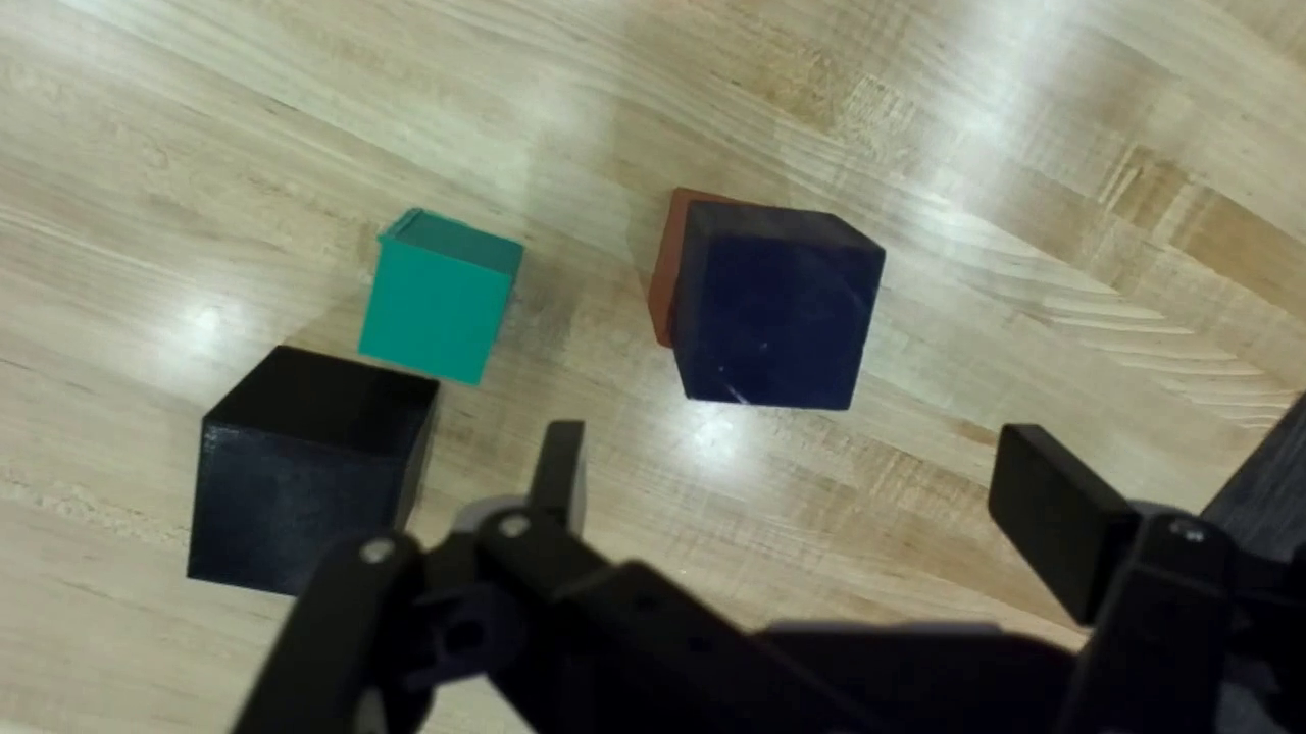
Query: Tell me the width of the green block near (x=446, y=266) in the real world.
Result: 4.3cm.
